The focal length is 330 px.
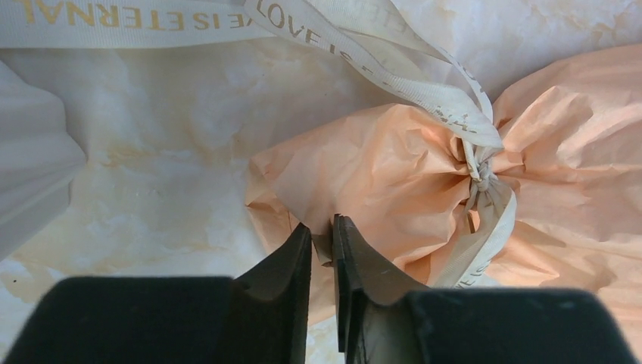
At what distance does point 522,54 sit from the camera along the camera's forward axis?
233 millimetres

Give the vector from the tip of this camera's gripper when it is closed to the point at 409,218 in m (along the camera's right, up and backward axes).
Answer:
(0.044, 0.000, -0.025)

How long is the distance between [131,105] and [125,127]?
1.1 cm

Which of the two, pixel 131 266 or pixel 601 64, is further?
pixel 601 64

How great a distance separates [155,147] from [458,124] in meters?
0.141

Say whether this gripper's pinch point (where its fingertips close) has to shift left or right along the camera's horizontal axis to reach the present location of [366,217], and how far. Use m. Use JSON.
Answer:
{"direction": "right", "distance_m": 0.022}

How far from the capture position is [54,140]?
124 mm

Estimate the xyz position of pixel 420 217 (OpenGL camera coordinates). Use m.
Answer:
(0.050, -0.019, -0.173)

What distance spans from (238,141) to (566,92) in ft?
0.576

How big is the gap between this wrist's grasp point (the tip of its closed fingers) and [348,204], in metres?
0.015

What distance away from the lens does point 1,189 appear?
8.6 centimetres

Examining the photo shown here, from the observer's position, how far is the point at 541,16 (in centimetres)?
23.4

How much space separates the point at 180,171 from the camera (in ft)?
0.536

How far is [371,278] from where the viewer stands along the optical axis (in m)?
0.080

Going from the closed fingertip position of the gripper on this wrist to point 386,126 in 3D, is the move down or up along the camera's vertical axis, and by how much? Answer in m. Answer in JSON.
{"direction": "up", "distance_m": 0.046}

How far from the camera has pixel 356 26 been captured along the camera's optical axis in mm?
177

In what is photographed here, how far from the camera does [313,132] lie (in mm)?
143

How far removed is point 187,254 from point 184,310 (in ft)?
0.505

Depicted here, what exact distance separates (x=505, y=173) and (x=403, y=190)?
67 millimetres

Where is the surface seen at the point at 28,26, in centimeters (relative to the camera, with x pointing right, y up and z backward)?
(-12.1, 6.3, -13.2)

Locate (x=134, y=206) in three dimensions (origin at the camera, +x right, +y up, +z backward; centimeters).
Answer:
(-9.4, -1.2, -15.8)

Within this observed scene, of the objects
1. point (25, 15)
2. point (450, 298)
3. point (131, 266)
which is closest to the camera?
point (450, 298)

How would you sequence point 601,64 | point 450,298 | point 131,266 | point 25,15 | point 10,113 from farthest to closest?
point 601,64 → point 131,266 → point 25,15 → point 10,113 → point 450,298

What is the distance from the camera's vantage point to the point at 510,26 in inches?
8.84

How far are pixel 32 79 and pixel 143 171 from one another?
5.5 cm

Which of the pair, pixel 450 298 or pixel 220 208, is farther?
pixel 220 208

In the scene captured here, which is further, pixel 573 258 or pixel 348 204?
pixel 573 258
